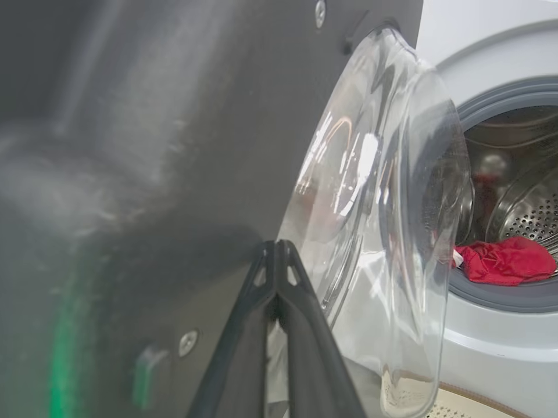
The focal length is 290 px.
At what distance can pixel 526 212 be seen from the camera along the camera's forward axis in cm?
66.1

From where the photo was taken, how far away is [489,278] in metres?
0.482

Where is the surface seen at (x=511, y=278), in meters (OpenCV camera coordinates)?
(0.389, 0.118, 0.470)

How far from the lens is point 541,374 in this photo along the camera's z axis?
43.1 centimetres

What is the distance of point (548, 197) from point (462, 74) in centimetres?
47.5

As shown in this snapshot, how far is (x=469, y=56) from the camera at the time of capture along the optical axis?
0.361 m

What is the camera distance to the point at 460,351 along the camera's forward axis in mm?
484

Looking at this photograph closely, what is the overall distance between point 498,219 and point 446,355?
0.395 metres

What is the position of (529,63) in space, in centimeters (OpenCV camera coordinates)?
(31.1, -18.1, 33.6)

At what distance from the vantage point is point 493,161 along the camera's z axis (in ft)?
2.173

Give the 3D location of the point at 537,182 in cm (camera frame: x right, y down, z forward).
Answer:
(59.1, -6.2, 63.3)

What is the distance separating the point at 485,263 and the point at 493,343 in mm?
132

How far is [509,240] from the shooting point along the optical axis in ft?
1.645

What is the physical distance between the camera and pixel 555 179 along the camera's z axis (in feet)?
2.013

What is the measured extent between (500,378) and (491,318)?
0.106 metres

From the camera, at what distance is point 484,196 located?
0.696m
